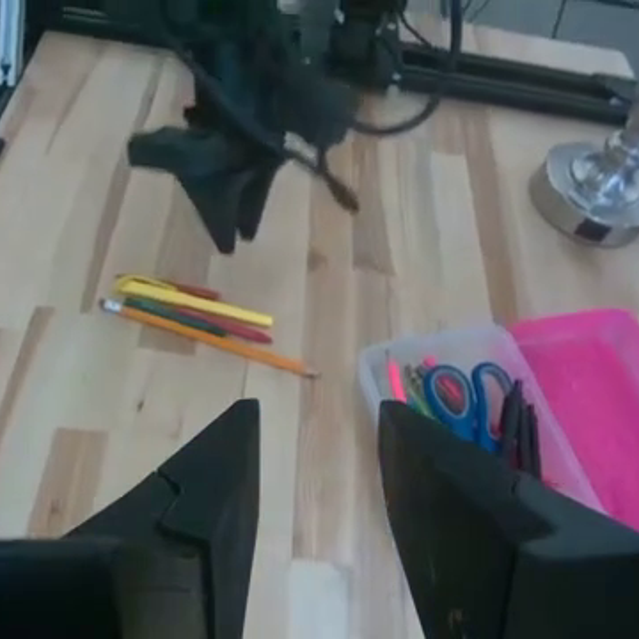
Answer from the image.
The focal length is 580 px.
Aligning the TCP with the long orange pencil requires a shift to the left.
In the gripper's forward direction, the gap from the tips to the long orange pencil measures 13.3 inches.
